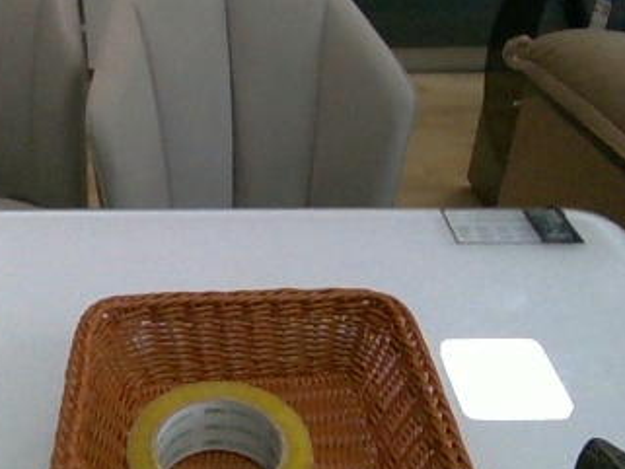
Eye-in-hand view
[INFO] pixel (400,131) z distance from camera: 109.8 centimetres
[INFO] pixel (331,94) distance to camera: 113.6 centimetres
[INFO] range to pixel (407,386): 53.6 centimetres
[INFO] less depth (pixel (561,41) vs pixel (335,351)): pixel (335,351)
[INFO] pixel (296,111) vs pixel (166,384) farther: pixel (296,111)
[INFO] 3D dist pixel (331,94) to pixel (335,351): 61.1 centimetres
[INFO] pixel (400,131) ↔ pixel (561,41) distance: 67.2 centimetres
